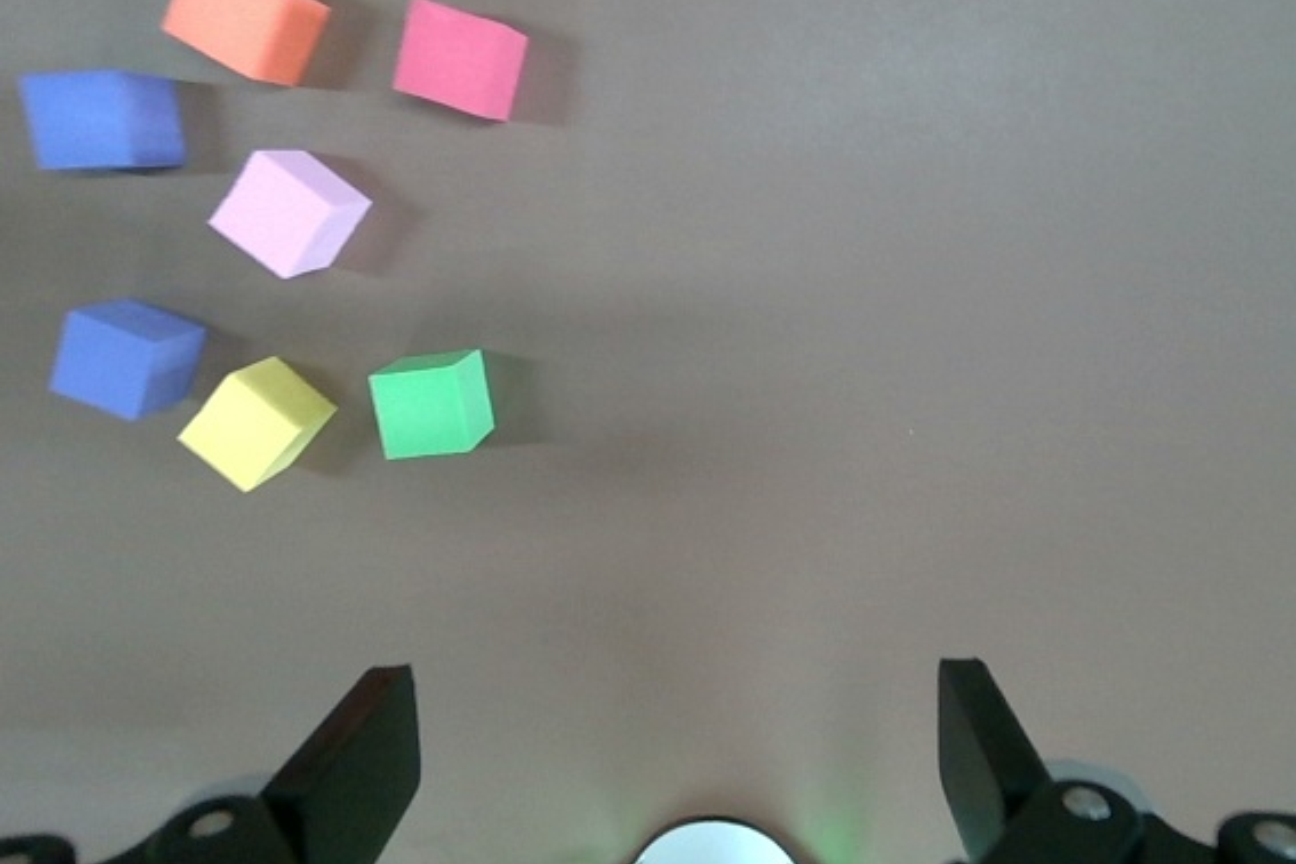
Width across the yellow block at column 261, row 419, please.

0.08m.

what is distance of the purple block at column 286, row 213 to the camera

0.57m.

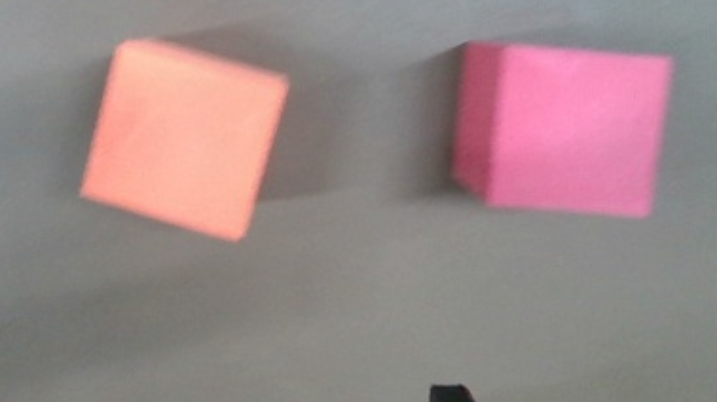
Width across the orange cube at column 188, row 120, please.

0.06m.

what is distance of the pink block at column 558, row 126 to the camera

0.26m.

